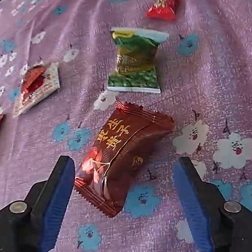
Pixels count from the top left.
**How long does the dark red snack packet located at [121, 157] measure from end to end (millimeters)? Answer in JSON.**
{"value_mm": 72}

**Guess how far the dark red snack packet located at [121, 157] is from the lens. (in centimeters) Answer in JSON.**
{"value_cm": 14.1}

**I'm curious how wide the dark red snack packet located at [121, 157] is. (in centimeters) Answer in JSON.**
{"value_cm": 3.6}

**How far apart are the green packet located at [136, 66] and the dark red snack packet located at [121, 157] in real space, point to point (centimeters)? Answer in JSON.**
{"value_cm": 8.3}

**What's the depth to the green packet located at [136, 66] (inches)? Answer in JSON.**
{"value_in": 7.7}

